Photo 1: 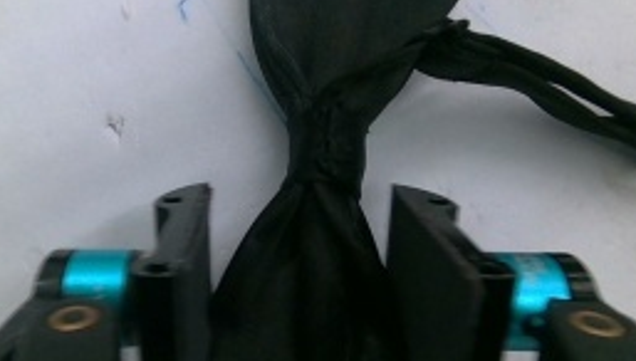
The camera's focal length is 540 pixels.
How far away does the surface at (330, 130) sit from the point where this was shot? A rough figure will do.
0.09 m
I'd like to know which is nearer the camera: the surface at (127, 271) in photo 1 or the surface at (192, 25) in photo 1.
the surface at (127, 271) in photo 1
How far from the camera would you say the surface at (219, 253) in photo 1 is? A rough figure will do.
0.11 m
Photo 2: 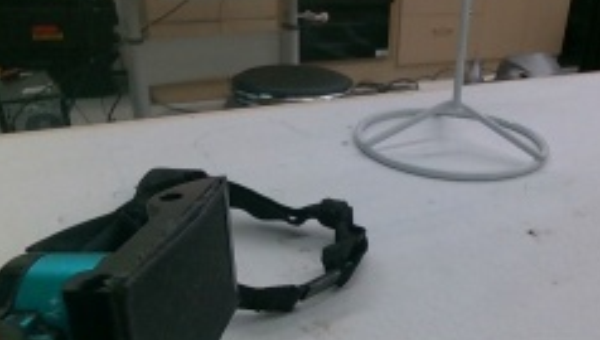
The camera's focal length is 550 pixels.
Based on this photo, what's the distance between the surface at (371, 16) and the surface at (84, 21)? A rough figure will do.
1.31 m
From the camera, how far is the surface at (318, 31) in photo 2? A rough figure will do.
2.74 m
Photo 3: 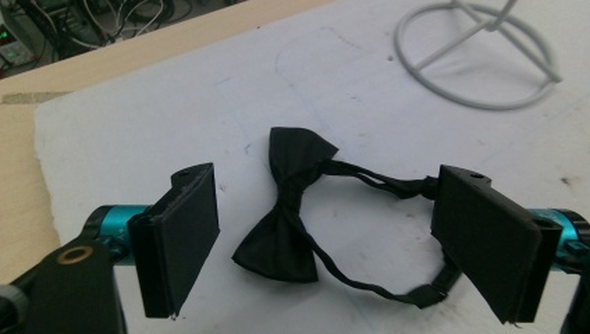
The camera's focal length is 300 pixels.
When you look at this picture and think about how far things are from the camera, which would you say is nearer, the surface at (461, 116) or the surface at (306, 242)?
the surface at (306, 242)
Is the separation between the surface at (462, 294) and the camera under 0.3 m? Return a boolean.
true
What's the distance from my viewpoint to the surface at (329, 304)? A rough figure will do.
0.16 m
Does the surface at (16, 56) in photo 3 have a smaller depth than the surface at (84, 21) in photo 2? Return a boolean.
true
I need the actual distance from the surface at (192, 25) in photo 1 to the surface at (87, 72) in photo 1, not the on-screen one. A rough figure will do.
0.03 m
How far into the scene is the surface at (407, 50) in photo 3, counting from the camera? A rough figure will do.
0.27 m
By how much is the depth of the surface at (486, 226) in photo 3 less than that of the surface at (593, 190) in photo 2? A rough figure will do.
0.23 m
